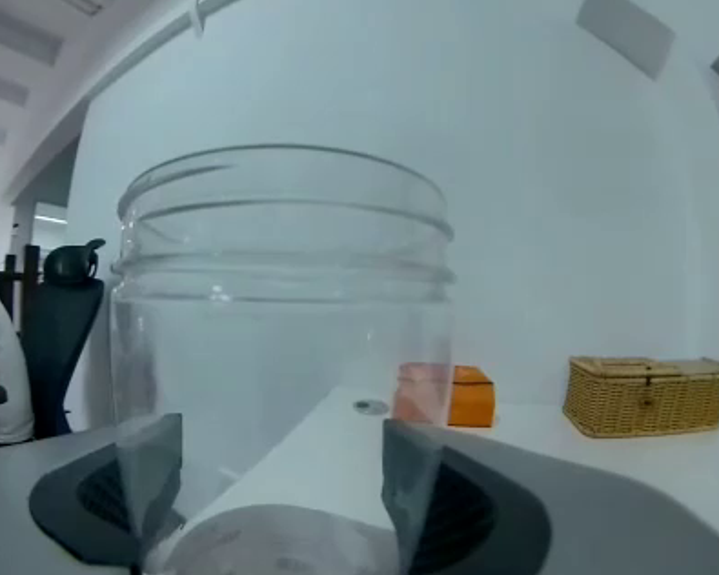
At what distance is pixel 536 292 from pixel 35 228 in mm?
5647

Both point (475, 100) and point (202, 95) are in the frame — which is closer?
point (475, 100)

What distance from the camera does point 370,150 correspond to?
0.571m

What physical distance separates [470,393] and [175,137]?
1.068 m

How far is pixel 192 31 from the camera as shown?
2.398 ft

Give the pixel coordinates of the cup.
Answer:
(283, 410)

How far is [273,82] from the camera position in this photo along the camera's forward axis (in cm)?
63.0

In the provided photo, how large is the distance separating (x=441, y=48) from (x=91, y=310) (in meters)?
1.134

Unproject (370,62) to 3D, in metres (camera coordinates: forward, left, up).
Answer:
(0.573, -0.058, 0.544)

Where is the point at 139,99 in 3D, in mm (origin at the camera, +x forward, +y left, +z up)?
(788, 901, 844)

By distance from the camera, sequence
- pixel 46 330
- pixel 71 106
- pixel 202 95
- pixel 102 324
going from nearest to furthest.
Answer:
pixel 46 330 < pixel 202 95 < pixel 102 324 < pixel 71 106

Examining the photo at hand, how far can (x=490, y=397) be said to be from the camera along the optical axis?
16.30 inches

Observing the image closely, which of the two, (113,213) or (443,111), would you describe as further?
(113,213)

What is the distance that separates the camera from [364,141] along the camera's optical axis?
0.575 meters

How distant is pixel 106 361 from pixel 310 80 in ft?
4.059

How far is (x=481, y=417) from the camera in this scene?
414 mm

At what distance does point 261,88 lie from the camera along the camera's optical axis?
0.638 m

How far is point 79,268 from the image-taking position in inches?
21.91
